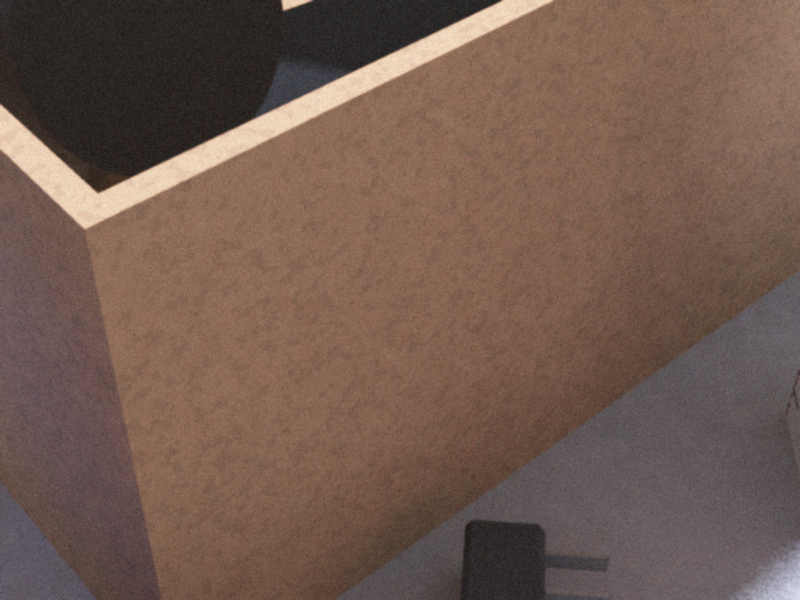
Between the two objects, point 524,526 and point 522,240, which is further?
point 524,526

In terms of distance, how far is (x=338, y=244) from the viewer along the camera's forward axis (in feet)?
0.980

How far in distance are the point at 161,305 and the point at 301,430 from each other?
70 mm

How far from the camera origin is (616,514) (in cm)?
41.0

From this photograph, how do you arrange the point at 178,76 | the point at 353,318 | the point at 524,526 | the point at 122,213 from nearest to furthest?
the point at 122,213, the point at 353,318, the point at 178,76, the point at 524,526

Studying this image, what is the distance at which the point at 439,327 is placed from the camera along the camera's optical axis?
0.346m

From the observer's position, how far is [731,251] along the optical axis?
1.447 ft

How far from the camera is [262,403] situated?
0.312m

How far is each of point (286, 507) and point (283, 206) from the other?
97 mm

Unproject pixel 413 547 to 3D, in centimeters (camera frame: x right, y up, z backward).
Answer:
(0.4, -7.4, -40.1)

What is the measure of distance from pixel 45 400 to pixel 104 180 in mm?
187

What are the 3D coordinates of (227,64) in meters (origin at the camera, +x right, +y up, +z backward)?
(-0.045, 0.062, -0.353)

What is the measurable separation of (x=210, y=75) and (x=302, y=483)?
10.8cm

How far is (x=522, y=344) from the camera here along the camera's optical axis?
0.380 metres

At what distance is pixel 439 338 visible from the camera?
0.349 meters

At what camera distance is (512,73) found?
30.7cm

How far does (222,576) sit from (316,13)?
0.704 feet

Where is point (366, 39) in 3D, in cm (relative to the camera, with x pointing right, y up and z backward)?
(-1.1, 8.7, -45.3)

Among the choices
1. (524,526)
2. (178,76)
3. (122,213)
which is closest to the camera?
(122,213)

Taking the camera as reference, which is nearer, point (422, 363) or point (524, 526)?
point (422, 363)

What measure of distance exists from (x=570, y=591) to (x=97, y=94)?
180 mm

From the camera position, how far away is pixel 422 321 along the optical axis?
13.34 inches

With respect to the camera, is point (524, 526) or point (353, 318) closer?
point (353, 318)
